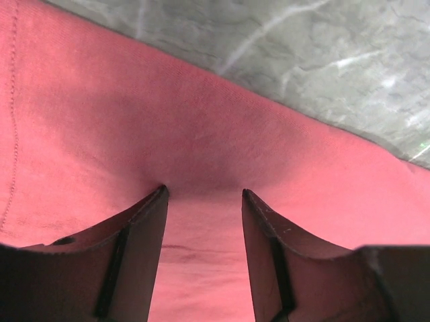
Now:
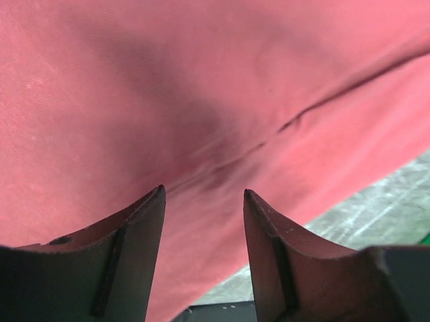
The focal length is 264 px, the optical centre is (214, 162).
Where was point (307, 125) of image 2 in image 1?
hidden
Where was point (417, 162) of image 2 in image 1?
out of view
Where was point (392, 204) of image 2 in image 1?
out of view
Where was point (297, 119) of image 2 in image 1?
hidden
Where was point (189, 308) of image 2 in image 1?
out of view
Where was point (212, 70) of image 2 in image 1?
hidden
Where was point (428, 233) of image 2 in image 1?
out of view
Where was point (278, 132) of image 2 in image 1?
hidden
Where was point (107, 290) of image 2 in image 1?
on the gripper
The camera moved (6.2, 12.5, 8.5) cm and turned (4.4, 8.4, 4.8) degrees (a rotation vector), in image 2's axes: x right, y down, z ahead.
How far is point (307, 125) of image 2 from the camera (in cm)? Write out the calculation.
Match in image 1: hidden, so can't triangulate
Estimated depth ≈ 18.1 cm
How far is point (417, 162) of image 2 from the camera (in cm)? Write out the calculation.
Match in image 1: out of view, so can't triangulate
Estimated depth ≈ 25.7 cm
